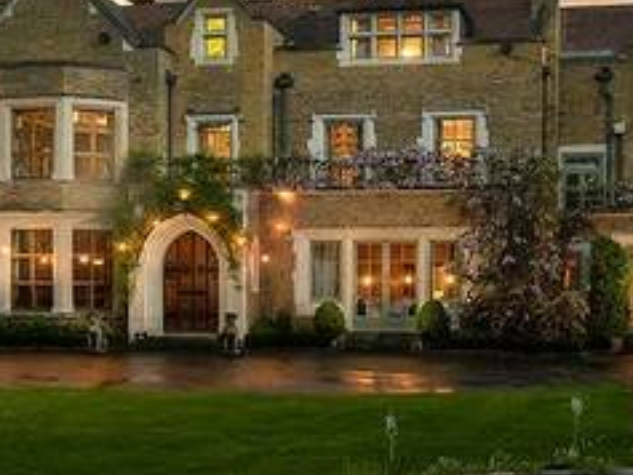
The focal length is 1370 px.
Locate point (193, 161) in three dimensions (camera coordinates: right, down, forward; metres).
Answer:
(-3.17, -1.96, 35.34)

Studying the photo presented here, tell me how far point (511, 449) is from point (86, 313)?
70.3ft

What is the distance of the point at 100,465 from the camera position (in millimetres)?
14445

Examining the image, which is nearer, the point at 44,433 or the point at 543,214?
the point at 44,433

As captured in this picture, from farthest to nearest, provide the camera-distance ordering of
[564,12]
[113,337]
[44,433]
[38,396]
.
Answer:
[564,12] → [113,337] → [38,396] → [44,433]

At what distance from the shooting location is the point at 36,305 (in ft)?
119

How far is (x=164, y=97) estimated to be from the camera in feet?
124

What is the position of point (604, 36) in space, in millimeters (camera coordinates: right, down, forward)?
(8408, -5884, 40317)

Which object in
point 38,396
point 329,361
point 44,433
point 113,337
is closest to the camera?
point 44,433

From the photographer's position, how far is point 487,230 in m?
33.6

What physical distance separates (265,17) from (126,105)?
5046mm

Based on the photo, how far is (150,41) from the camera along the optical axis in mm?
38600

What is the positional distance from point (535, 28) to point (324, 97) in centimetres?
603

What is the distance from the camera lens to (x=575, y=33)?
40867 millimetres

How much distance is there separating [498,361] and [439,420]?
459 inches

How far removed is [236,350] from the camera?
1280 inches

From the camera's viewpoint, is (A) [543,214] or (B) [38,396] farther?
(A) [543,214]

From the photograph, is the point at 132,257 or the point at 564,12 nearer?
the point at 132,257

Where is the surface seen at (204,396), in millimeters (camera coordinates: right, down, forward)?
(-1723, 2436, 21011)

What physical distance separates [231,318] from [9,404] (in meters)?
13.8

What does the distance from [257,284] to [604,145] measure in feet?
33.3

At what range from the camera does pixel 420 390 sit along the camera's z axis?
22.6 metres

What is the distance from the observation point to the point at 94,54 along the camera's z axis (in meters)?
37.4
